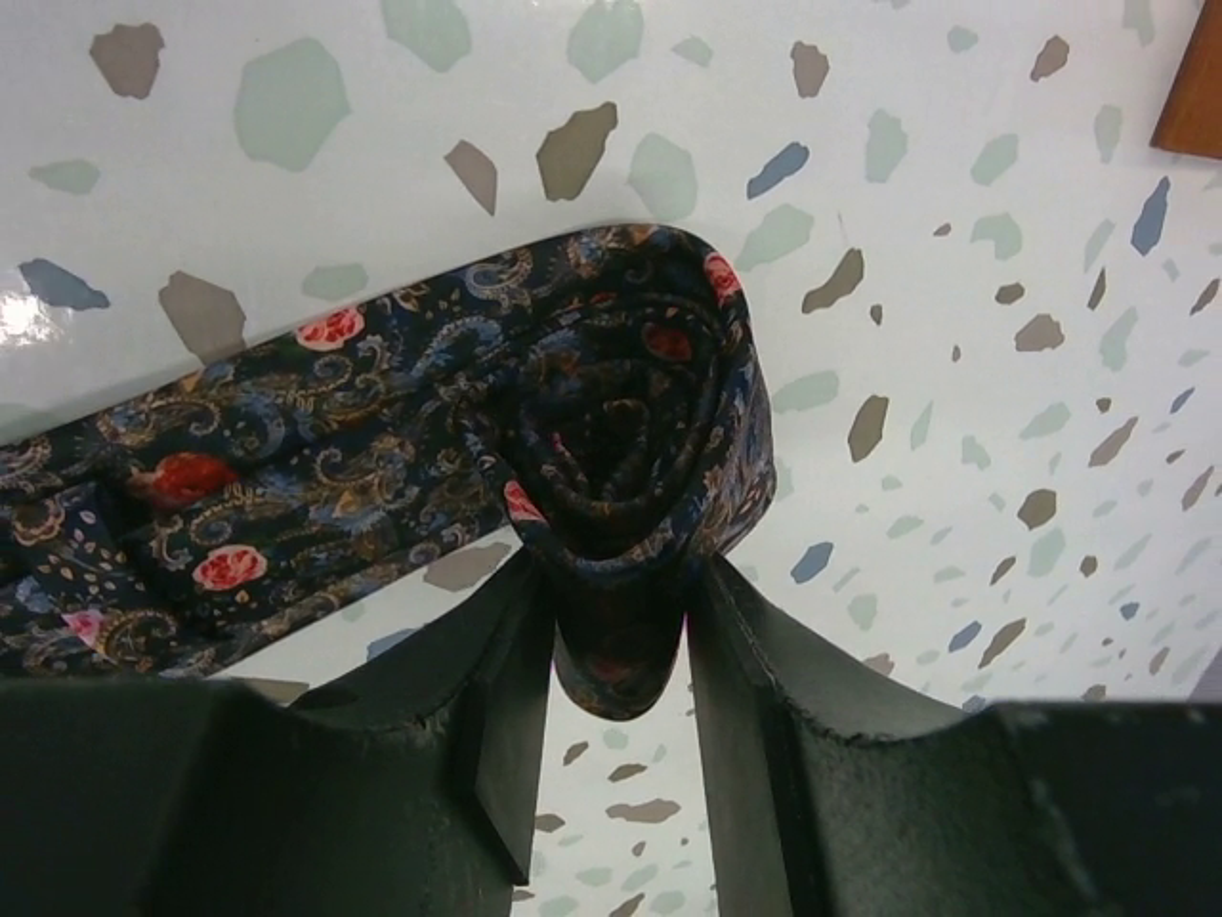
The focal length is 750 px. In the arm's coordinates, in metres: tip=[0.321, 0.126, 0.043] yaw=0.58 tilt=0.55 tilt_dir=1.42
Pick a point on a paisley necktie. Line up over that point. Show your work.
Paisley necktie: pixel (562, 386)
Where the gripper would land: (619, 560)
Error right in the picture ≈ -0.004 m
Error up in the picture ≈ 0.029 m
Picture right, in the arm's axes = (cos(yaw), sin(yaw)) = (cos(0.58), sin(0.58)) = (0.836, 0.548)
Picture up, in the arm's axes = (-sin(yaw), cos(yaw)) = (-0.548, 0.836)
Move = error right · picture right + error up · picture up = -0.004 · (0.836, 0.548) + 0.029 · (-0.548, 0.836) = (-0.019, 0.022) m
New position = tip + move = (0.321, 0.126) + (-0.019, 0.022) = (0.302, 0.148) m
Length of the move = √((-0.019)² + 0.022²) = 0.029 m
Already lined up (within 0.02 m)? 0.029 ≥ 0.02, so no
